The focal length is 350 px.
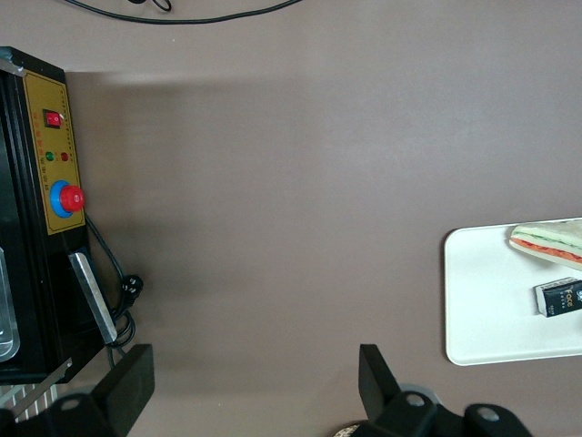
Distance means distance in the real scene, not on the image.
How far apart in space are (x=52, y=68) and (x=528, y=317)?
2.855ft

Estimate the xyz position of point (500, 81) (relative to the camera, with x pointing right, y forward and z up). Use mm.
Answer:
(339, 574, 232)

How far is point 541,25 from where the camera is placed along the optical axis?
56.5 cm

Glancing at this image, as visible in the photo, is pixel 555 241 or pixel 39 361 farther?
pixel 555 241

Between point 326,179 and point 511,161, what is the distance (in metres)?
0.317

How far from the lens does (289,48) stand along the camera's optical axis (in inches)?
21.79

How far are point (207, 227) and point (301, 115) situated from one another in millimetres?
240

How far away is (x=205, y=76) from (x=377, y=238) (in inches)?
15.19

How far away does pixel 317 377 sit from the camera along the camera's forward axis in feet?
2.098

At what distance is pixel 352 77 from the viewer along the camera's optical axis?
1.846ft

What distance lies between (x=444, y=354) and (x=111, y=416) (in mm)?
662

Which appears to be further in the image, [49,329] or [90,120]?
[90,120]

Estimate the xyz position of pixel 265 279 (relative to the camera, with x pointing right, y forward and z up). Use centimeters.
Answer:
(-4.7, 60.7, -9.7)

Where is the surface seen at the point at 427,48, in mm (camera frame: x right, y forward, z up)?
(215, 561, 279)

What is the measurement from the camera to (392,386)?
105mm

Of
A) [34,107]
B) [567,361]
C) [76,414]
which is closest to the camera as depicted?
[76,414]

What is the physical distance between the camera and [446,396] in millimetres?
657

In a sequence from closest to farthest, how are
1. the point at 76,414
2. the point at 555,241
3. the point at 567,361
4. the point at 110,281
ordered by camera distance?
the point at 76,414 < the point at 555,241 < the point at 110,281 < the point at 567,361

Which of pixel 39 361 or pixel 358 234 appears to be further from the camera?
pixel 358 234

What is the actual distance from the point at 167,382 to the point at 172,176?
0.368m

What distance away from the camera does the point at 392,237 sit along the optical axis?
0.605 meters

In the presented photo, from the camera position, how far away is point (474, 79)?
57.1 cm

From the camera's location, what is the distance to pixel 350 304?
2.040 feet
